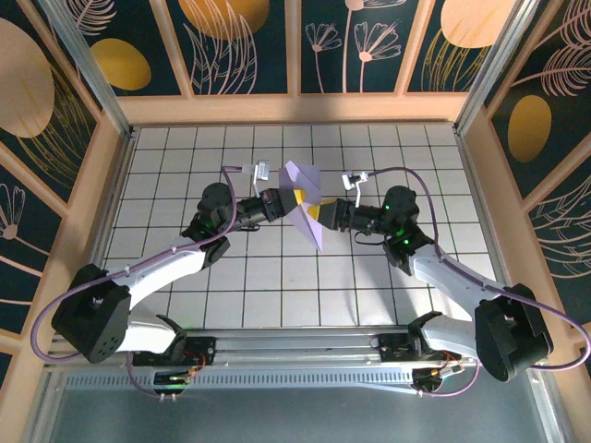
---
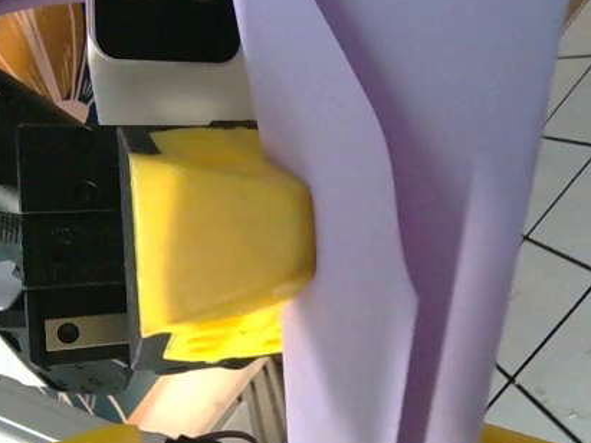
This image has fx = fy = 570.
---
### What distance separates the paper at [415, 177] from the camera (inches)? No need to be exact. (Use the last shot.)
3

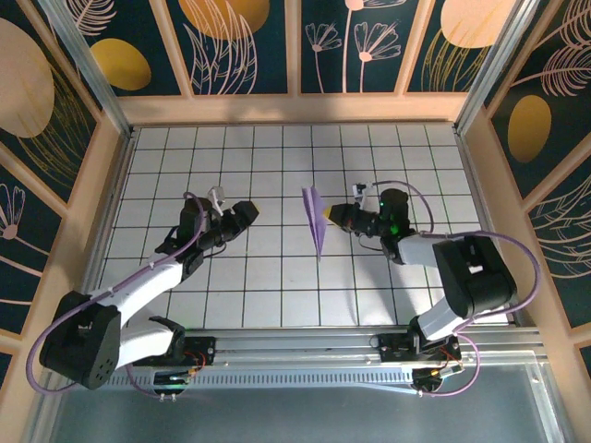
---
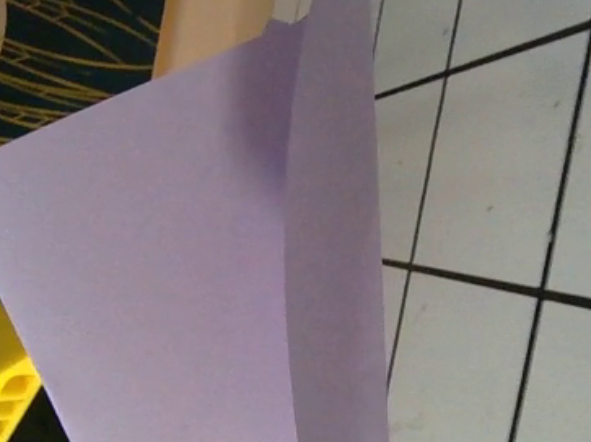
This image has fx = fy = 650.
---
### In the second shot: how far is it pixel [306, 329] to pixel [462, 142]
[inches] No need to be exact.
2

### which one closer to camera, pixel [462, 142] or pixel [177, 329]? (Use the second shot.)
pixel [462, 142]

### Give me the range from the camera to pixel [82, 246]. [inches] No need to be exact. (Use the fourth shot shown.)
4

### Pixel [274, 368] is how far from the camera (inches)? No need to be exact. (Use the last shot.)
5

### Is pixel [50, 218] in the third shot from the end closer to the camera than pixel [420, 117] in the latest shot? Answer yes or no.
Yes.

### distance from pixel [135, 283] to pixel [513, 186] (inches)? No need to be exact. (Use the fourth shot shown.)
8

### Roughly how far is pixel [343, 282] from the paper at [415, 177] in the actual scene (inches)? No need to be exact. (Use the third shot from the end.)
1

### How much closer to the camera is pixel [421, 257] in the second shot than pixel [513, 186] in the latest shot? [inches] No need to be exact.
8

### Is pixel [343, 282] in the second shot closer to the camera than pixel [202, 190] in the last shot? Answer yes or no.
Yes.

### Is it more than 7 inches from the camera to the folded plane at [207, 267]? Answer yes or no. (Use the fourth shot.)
No.

